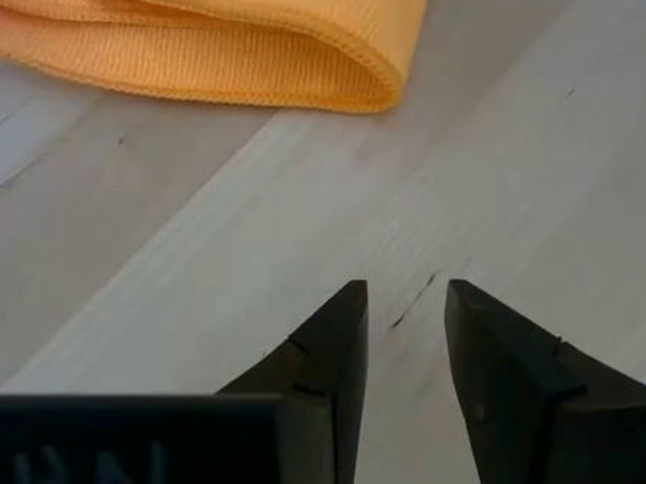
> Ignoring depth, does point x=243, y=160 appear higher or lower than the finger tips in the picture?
In the picture, point x=243, y=160 appears higher than the finger tips.
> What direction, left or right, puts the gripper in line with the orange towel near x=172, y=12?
My answer: left.
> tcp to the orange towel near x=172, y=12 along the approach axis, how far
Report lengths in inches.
About 2.3 in, forward only.
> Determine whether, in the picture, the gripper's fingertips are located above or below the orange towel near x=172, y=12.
The gripper's fingertips appear below the orange towel near x=172, y=12 in the picture.
